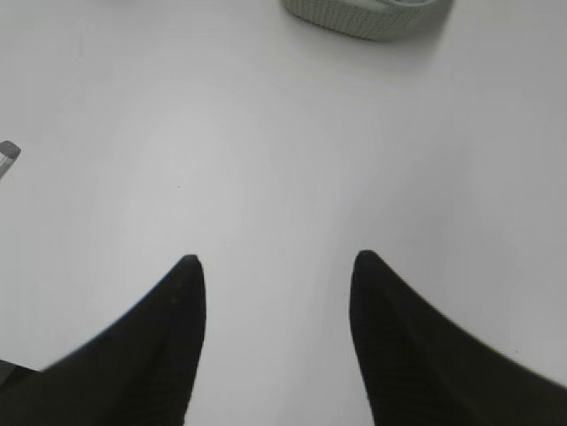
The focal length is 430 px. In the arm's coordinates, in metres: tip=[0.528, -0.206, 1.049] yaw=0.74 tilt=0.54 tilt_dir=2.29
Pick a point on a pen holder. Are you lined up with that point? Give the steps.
Pen holder: pixel (370, 19)
Going straight down, the gripper lands at: (273, 259)
Gap right in the image ≈ 0.078 m
Gap up in the image ≈ 0.191 m
Image right, in the arm's axes = (cos(yaw), sin(yaw)) = (cos(0.74), sin(0.74)) = (0.738, 0.674)
Image up, in the arm's axes = (-sin(yaw), cos(yaw)) = (-0.674, 0.738)
Move = gap right × image right + gap up × image up = 0.078 × (0.738, 0.674) + 0.191 × (-0.674, 0.738) = (-0.071, 0.194) m
New position = tip + move = (0.528, -0.206) + (-0.071, 0.194) = (0.457, -0.012) m
Length of the move = √((-0.071)² + 0.194²) = 0.207 m
Lined up (within 0.02 m)? 0.207 ≥ 0.02, so no
